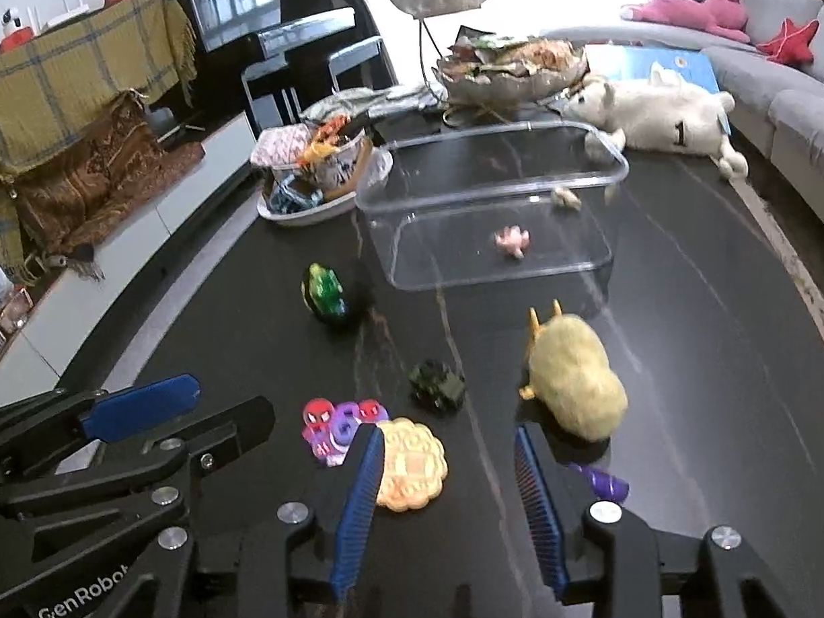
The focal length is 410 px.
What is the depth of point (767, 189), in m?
1.073
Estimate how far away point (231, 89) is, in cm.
145.3
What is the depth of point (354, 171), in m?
0.520
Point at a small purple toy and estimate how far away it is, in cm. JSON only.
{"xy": [605, 481], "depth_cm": 19.6}
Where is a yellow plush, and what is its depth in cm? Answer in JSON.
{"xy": [574, 387], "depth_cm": 22.6}
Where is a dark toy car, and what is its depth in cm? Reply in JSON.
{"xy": [436, 387], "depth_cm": 27.4}
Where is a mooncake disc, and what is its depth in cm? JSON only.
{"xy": [411, 462], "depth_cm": 24.1}
